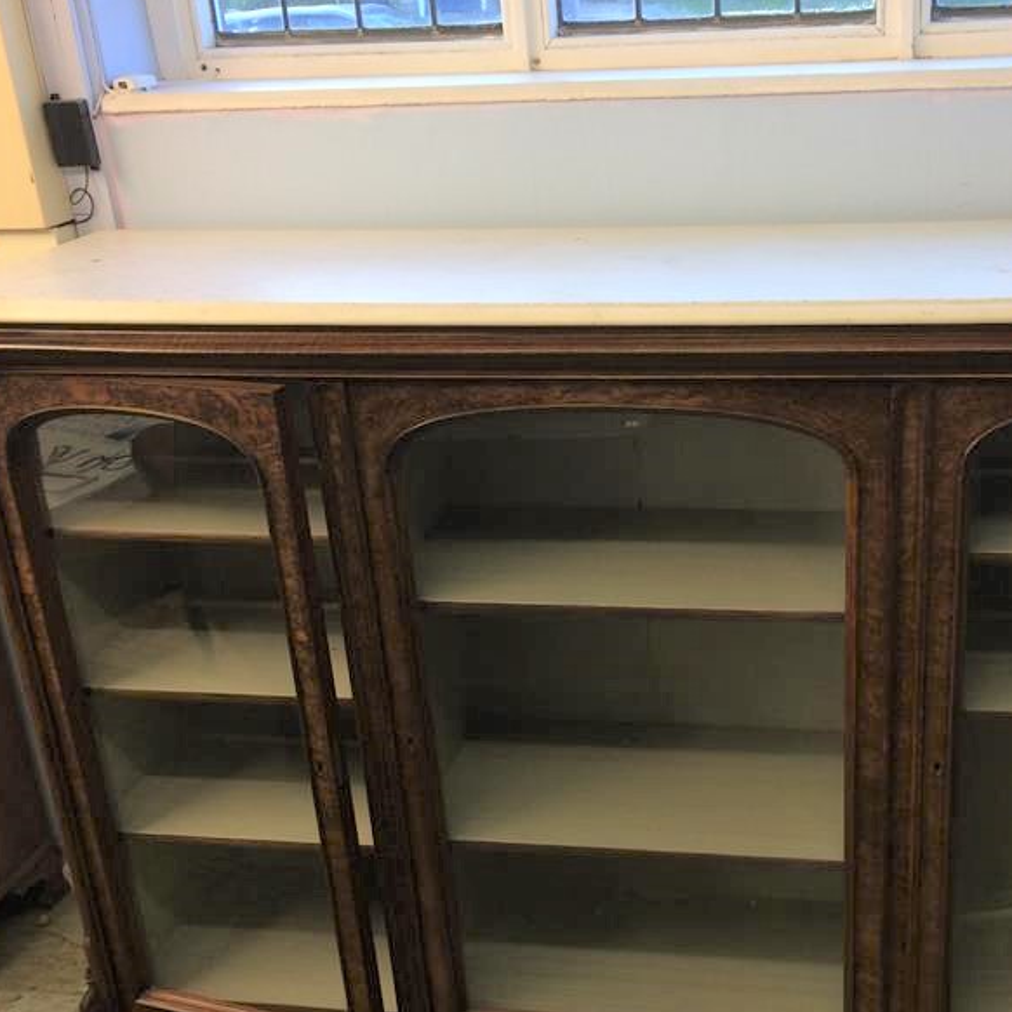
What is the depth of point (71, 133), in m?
2.186
